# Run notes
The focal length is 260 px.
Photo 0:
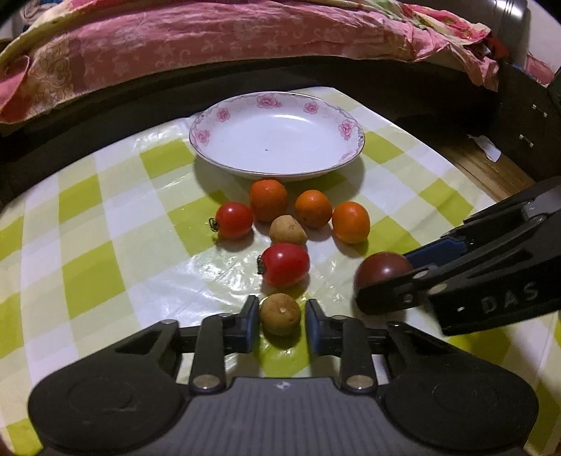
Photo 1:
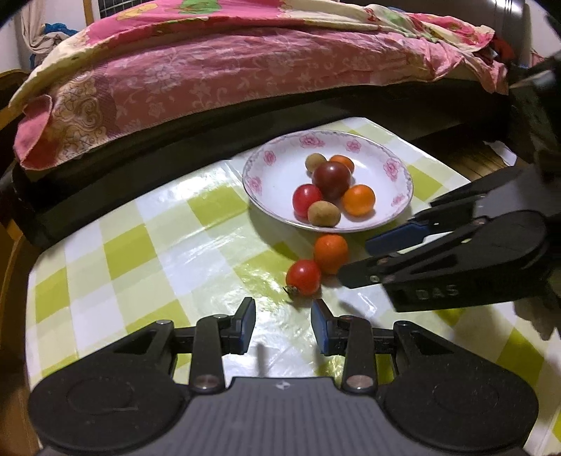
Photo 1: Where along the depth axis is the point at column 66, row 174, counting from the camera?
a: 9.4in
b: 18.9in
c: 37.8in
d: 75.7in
a
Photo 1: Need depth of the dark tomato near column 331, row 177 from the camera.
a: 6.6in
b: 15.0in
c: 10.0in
c
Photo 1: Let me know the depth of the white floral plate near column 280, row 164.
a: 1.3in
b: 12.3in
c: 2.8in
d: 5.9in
b
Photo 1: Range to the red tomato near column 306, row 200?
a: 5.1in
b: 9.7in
b
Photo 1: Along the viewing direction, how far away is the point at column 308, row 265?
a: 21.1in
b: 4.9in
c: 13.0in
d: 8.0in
d
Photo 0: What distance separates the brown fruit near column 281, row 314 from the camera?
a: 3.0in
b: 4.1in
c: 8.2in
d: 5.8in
d
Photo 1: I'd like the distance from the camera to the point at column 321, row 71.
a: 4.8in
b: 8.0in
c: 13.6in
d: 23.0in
c
